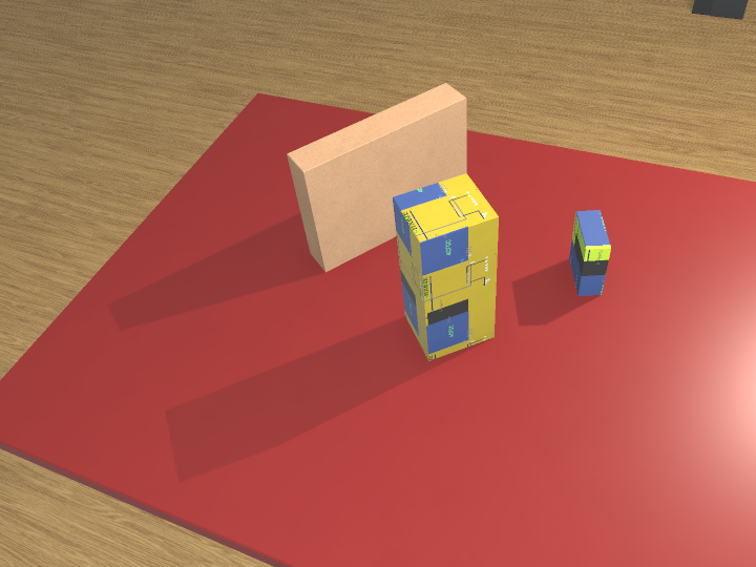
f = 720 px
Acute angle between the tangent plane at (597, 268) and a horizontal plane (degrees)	90
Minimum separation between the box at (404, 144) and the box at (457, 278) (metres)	0.137
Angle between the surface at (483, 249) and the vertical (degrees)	0
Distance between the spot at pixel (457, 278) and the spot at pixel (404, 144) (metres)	0.240
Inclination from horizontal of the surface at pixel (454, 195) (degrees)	0
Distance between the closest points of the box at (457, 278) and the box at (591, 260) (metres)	0.133
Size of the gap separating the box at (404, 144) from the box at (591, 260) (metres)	0.191
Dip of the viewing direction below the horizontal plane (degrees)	48
